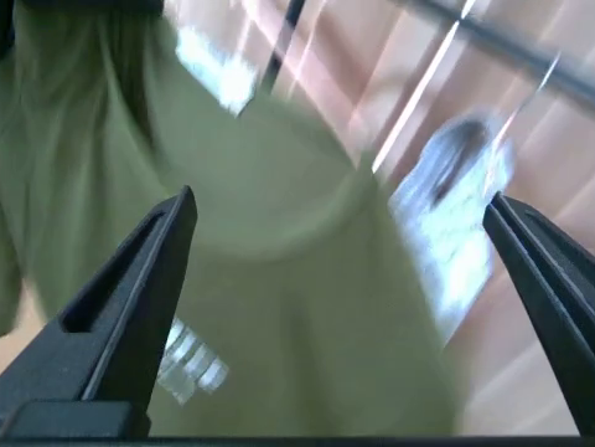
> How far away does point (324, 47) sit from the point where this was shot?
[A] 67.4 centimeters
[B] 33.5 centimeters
[A] 67.4 centimeters
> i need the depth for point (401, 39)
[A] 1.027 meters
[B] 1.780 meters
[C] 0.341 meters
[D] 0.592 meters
[D] 0.592 meters
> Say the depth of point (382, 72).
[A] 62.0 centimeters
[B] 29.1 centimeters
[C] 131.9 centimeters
[A] 62.0 centimeters
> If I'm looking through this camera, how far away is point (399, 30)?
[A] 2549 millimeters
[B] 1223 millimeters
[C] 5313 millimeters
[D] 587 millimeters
[D] 587 millimeters
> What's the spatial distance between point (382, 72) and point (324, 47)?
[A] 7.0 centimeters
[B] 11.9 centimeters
[B] 11.9 centimeters
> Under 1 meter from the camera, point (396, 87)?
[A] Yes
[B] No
[A] Yes
